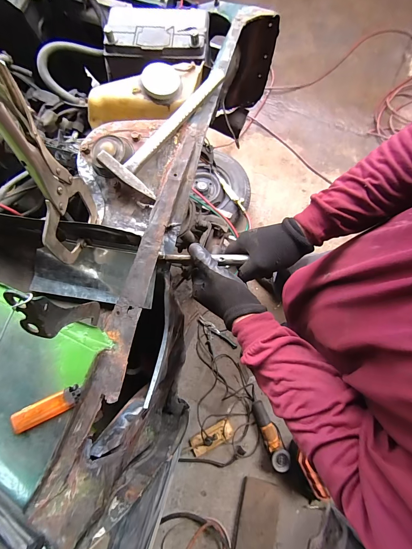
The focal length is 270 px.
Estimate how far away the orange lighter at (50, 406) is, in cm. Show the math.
Edges: (11, 426), (81, 392)
Physical span: about 9.3 cm
Apparent span = sqrt((81 - 11)^2 + (426 - 392)^2) = 78 px
Distance from the camera = focal length * physical span / apparent span = 270 * 9.3 / 78 = 32.2 cm
